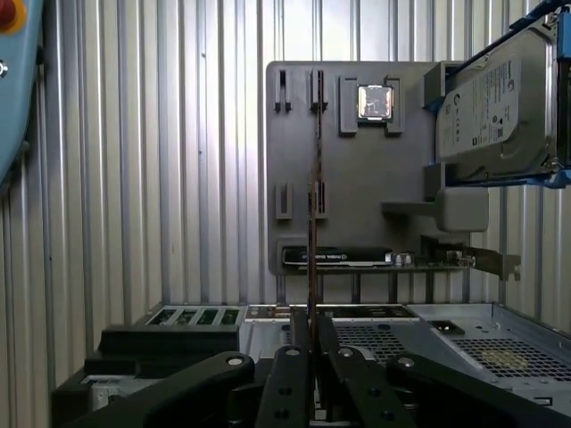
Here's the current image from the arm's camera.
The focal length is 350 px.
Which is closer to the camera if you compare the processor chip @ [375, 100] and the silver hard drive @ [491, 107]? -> The silver hard drive
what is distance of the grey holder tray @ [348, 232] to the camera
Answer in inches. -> Around 14.1 inches
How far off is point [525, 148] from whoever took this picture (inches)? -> Around 9.2 inches
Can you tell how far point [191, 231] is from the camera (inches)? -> Around 14.1 inches
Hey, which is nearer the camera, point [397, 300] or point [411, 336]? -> Point [411, 336]
